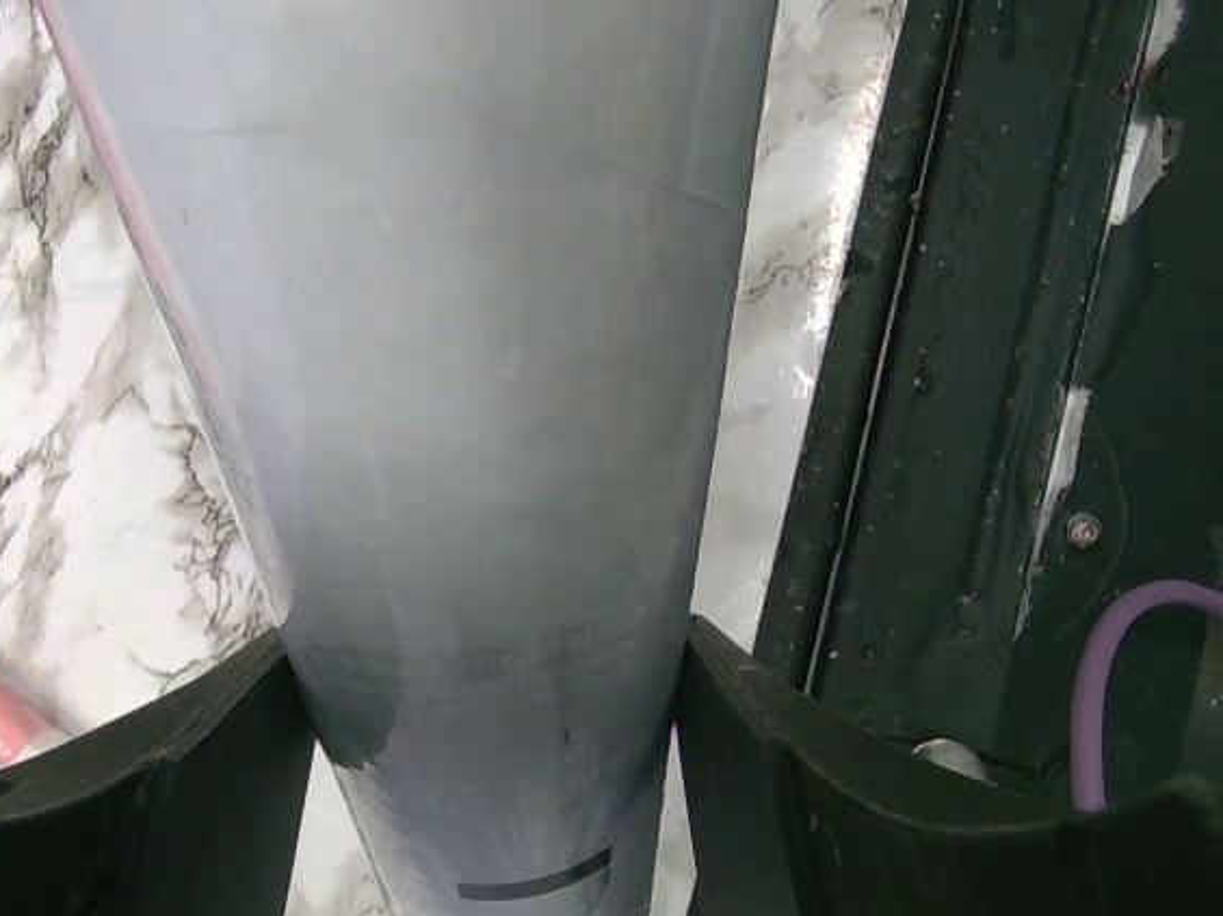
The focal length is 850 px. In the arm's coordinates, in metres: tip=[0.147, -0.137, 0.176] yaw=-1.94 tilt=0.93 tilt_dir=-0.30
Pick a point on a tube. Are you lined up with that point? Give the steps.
Tube: at (436, 228)
Spot straight below the gripper: (499, 637)
Error right in the picture ≈ 0.006 m (measured parallel to the ground, though from here the point appears left of the landing spot)
Error up in the picture ≈ 0.041 m
Picture right, in the arm's axes = (cos(yaw), sin(yaw)) = (cos(-1.94), sin(-1.94)) = (-0.361, -0.933)
Picture up, in the arm's axes = (-sin(yaw), cos(yaw)) = (0.933, -0.361)
Move = error right × picture right + error up × picture up = 0.006 × (-0.361, -0.933) + 0.041 × (0.933, -0.361) = (0.036, -0.020) m
New position = tip + move = (0.147, -0.137) + (0.036, -0.020) = (0.183, -0.157) m
Distance to move = √(0.036² + (-0.020)²) = 0.041 m
Lined up (within 0.02 m)? 0.041 ≥ 0.02, so no
